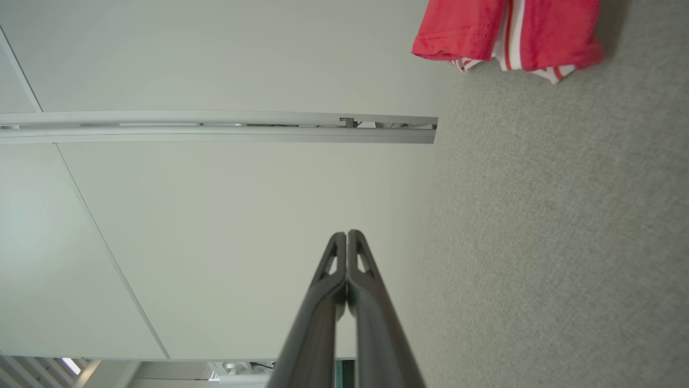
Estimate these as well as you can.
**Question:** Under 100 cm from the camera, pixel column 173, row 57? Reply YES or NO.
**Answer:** YES

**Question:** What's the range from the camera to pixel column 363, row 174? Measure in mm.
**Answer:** approx. 731 mm

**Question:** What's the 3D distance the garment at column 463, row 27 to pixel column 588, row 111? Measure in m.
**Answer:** approx. 0.102 m

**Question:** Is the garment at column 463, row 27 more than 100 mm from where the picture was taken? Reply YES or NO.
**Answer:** YES

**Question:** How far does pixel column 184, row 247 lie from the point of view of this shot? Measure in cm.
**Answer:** approx. 85.2 cm

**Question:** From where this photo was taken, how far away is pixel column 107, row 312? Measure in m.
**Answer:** approx. 0.966 m

